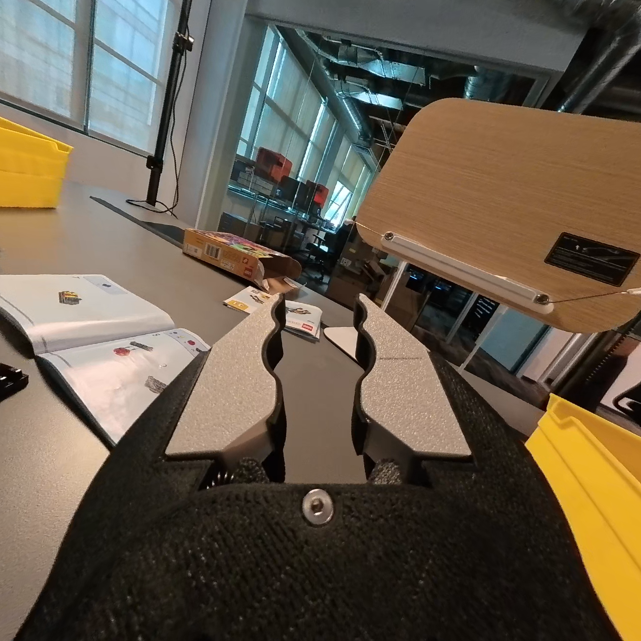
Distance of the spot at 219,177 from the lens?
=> Its depth is about 132.1 in.
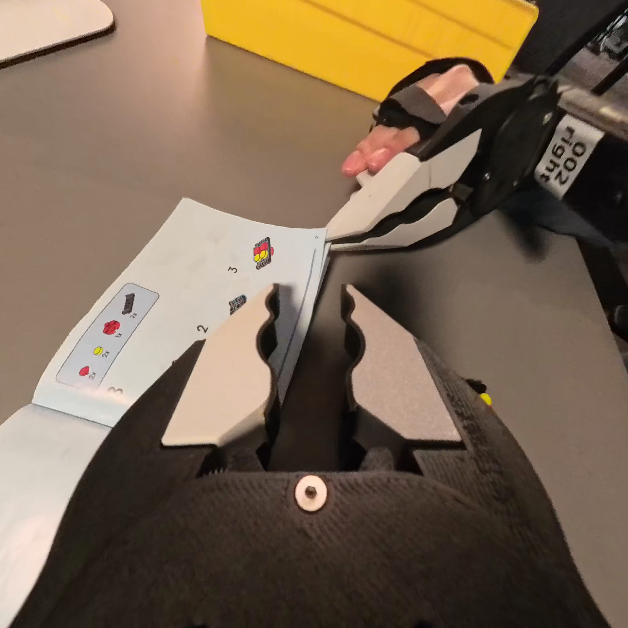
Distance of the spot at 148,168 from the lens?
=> Its depth is about 6.9 in.
